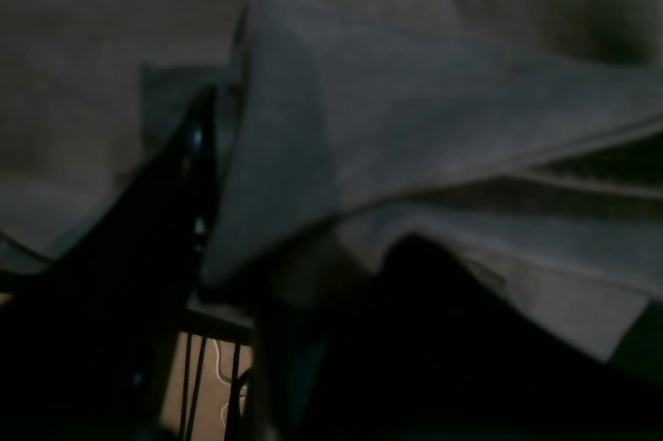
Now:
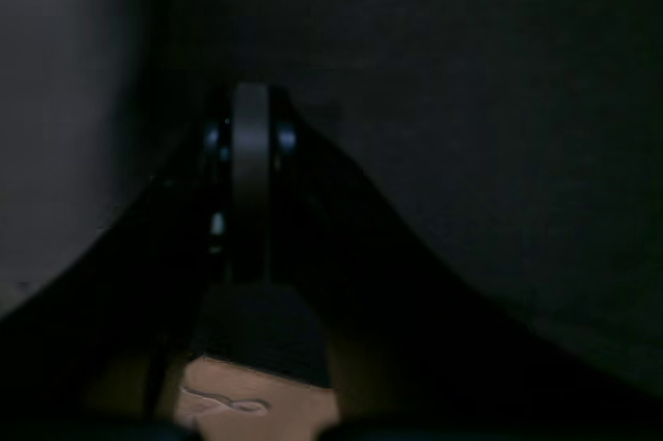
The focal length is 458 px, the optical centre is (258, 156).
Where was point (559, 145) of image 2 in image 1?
out of view
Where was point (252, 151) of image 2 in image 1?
moved
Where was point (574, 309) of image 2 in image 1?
out of view
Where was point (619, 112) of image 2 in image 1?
out of view
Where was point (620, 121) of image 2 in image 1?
out of view
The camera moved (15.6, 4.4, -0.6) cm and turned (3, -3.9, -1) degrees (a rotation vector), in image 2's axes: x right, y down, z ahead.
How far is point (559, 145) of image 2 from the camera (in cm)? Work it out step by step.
Match in image 1: out of view, so can't triangulate
Estimated depth ≈ 14.3 cm
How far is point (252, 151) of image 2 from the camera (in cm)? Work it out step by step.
Match in image 1: it moved, so can't triangulate
Estimated depth ≈ 9.3 cm
